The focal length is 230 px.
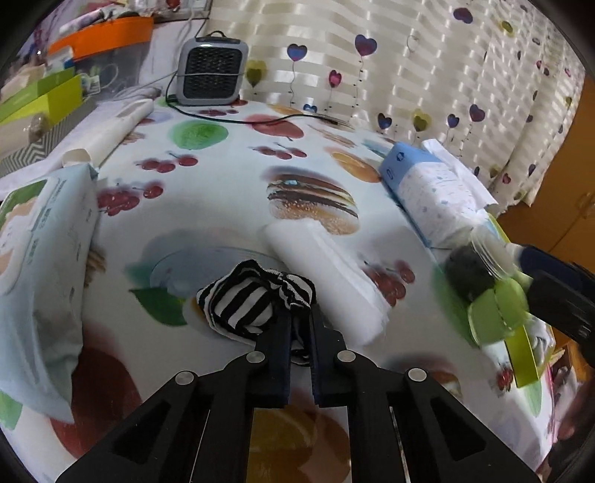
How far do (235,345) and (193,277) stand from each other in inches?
2.04

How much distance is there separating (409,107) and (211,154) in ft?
1.99

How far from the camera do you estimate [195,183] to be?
190 millimetres

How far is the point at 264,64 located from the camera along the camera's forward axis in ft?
1.29

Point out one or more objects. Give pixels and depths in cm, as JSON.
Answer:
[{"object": "grey heater", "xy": [211, 71], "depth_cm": 27.1}, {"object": "black-and-white striped sock", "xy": [245, 301], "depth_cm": 11.1}, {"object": "tissue pack", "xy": [435, 200], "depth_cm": 20.7}, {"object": "folded white cloth", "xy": [327, 268], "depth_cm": 14.6}]

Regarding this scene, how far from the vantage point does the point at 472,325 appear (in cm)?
16.8

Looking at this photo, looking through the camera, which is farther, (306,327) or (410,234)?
(410,234)

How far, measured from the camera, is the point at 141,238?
141mm

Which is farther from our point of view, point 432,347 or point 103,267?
point 432,347

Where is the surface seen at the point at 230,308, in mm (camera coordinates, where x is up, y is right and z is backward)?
(-28, -34, -110)

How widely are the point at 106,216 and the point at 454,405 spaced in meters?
0.24

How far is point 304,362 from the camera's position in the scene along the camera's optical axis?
11.6 cm

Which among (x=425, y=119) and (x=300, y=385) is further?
(x=425, y=119)

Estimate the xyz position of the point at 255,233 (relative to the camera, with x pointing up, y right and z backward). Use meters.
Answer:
(0.015, -0.032, -0.174)

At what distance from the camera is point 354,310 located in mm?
139

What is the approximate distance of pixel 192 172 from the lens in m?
0.20

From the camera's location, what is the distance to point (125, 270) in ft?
0.40

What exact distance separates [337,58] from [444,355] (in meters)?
0.62
